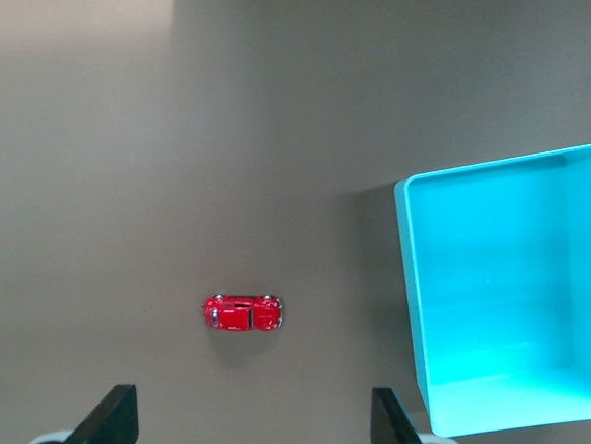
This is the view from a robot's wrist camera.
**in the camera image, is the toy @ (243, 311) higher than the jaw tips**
yes

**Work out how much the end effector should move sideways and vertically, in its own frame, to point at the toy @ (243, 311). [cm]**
left by 3.9cm, down by 5.8cm

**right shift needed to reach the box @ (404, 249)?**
yes

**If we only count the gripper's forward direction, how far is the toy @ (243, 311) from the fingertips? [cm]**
34.5cm

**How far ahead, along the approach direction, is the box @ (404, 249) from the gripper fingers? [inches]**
13.7in

